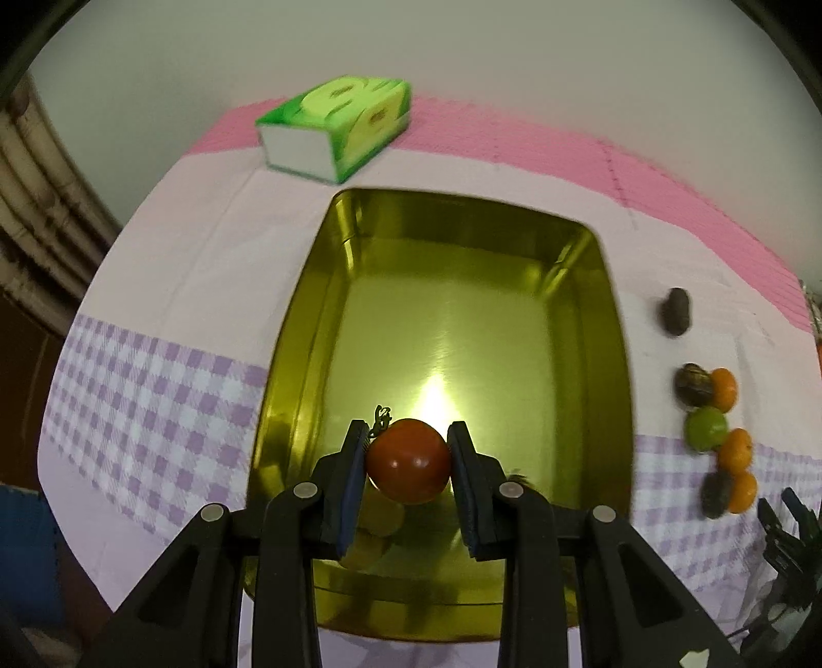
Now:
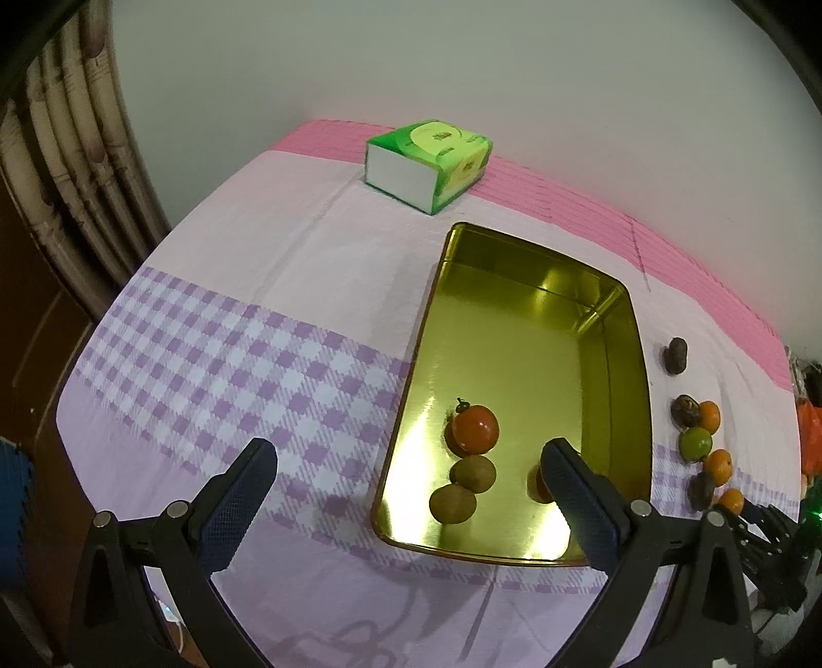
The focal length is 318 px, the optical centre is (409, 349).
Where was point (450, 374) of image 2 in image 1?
[350, 388]
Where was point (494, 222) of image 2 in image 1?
[420, 174]
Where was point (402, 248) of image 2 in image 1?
[300, 234]
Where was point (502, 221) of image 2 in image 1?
[431, 172]
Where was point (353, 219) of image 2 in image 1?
[251, 212]
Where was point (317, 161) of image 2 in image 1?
[225, 155]
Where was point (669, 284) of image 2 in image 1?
[661, 218]
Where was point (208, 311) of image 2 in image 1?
[123, 352]
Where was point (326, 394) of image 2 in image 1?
[219, 429]
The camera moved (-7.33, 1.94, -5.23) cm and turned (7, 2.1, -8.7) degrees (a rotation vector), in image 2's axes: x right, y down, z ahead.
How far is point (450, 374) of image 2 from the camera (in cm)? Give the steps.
Same point in image 1: (350, 388)
Lens distortion: small
Corrected for the turn = (350, 388) rotated by (-7, -2.1, 8.7) degrees = (328, 418)
Shift in x = 328 - 450 = -122 px
Pixels from centre = 328 - 409 = -81 px
Depth = (focal length * move right - pixels from centre * move ahead) / shift = (318 * (-7.33) - (-81) * (-5.23)) / (-122) = (-2330.94 - 423.63) / (-122) = -2754.57 / (-122) = 22.6 cm
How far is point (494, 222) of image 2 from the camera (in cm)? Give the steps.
Same point in image 1: (420, 174)
Lens distortion: too large to triangulate
Estimated depth: about 32.7 cm
